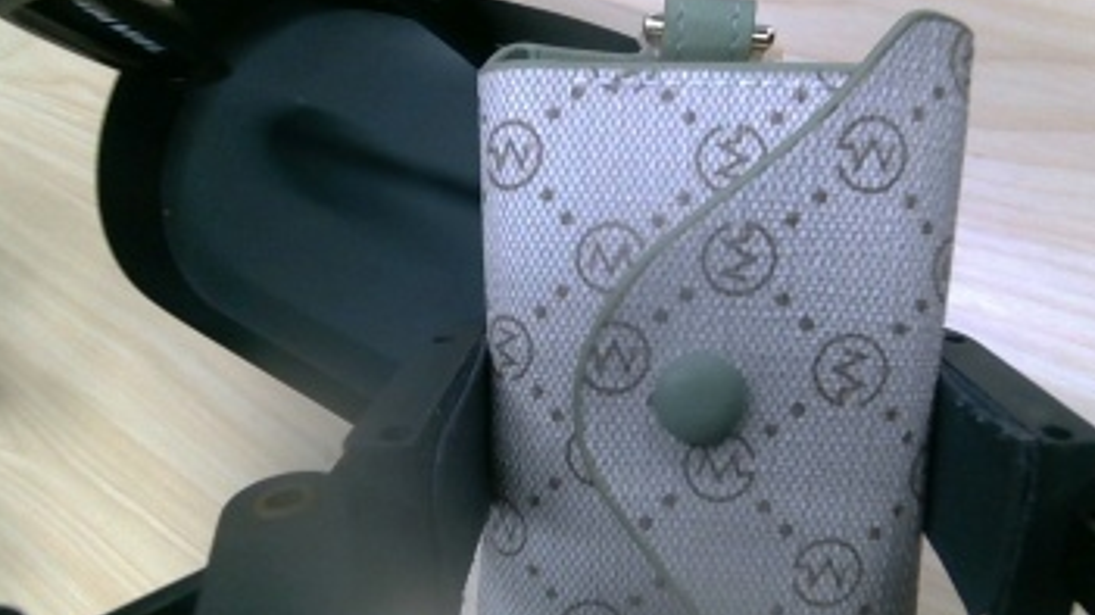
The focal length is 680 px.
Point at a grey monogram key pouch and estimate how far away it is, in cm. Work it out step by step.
Position in the image: (719, 357)
Opposite edges: (491, 348), (937, 353)
Size in pixels = √((937 - 491)² + (353 - 348)²) = 446 px
True size ≈ 5.3 cm
Distance from the camera = focal length · true size / size in pixels = 680 · 5.3 / 446 = 8.1 cm
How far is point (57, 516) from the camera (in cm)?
30.8
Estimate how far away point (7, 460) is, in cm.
32.4
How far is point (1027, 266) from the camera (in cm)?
19.5
